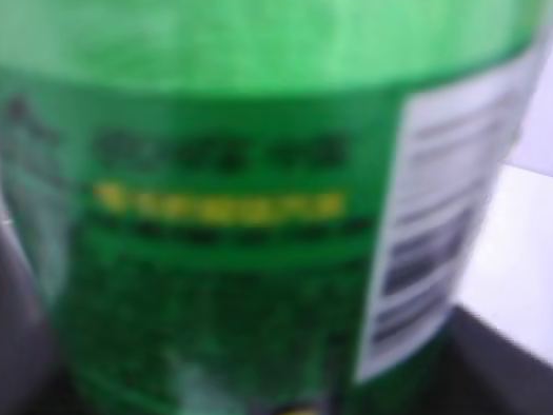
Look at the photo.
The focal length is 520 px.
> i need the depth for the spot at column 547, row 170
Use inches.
10.9 inches
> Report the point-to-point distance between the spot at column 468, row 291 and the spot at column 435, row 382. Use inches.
5.9 inches
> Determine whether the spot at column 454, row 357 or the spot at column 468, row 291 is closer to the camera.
The spot at column 454, row 357
